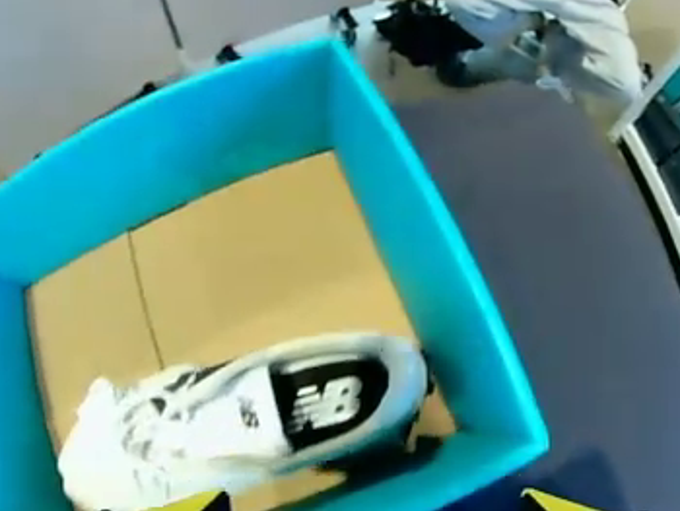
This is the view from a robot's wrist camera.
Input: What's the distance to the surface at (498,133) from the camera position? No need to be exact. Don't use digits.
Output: Seventeen inches.
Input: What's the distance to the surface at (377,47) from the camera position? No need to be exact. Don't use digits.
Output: Sixty-two inches.
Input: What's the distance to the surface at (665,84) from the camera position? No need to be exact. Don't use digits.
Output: Forty-one inches.
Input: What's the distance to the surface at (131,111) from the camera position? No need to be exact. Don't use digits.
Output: Ten inches.
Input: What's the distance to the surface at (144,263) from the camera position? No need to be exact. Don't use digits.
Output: Fourteen inches.
